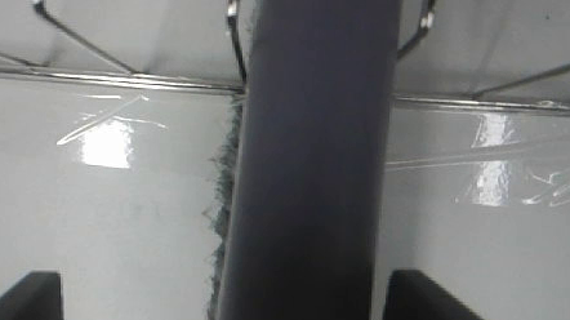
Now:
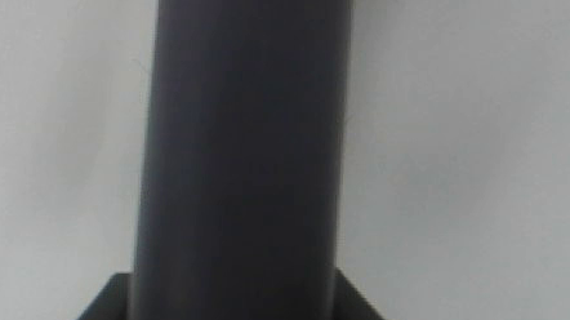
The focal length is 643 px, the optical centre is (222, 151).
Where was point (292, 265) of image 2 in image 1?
moved
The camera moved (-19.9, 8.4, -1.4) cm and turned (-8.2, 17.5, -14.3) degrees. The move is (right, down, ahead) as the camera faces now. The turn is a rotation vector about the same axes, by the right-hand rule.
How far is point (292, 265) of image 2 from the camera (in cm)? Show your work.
Match in image 1: it moved, so can't triangulate
Depth: about 8.7 cm
